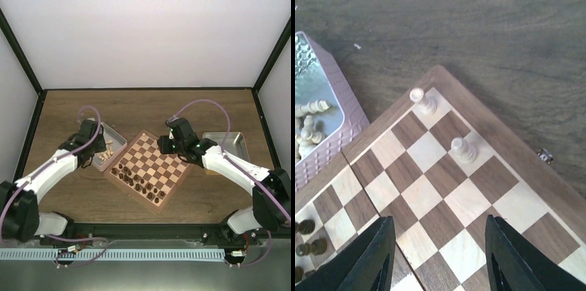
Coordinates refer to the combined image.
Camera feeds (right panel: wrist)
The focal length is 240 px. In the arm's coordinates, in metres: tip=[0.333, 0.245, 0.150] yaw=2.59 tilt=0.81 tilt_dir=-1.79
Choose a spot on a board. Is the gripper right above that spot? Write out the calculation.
Board: at (443, 200)
Going straight down, the gripper lands at: (482, 227)
Error right in the image ~ -0.035 m
Error up in the image ~ 0.022 m
Image right, in the arm's axes = (cos(yaw), sin(yaw)) = (cos(2.59), sin(2.59)) = (-0.852, 0.524)
Image up, in the arm's axes = (-sin(yaw), cos(yaw)) = (-0.524, -0.852)
Move = error right * image right + error up * image up = -0.035 * (-0.852, 0.524) + 0.022 * (-0.524, -0.852) = (0.018, -0.037) m
New position = tip + move = (0.333, 0.245) + (0.018, -0.037) = (0.351, 0.208) m
Distance to move = sqrt(0.018**2 + (-0.037)**2) = 0.041 m
Lined up (within 0.02 m)? 0.041 >= 0.02, so no
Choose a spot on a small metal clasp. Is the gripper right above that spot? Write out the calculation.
Small metal clasp: at (545, 156)
Going straight down, the gripper lands at: (482, 227)
Error right in the image ~ 0.055 m
Error up in the image ~ 0.057 m
Image right, in the arm's axes = (cos(yaw), sin(yaw)) = (cos(2.59), sin(2.59)) = (-0.852, 0.524)
Image up, in the arm's axes = (-sin(yaw), cos(yaw)) = (-0.524, -0.852)
Move = error right * image right + error up * image up = 0.055 * (-0.852, 0.524) + 0.057 * (-0.524, -0.852) = (-0.077, -0.020) m
New position = tip + move = (0.333, 0.245) + (-0.077, -0.020) = (0.256, 0.225) m
Distance to move = sqrt((-0.077)**2 + (-0.020)**2) = 0.080 m
Lined up (within 0.02 m)? 0.080 >= 0.02, so no
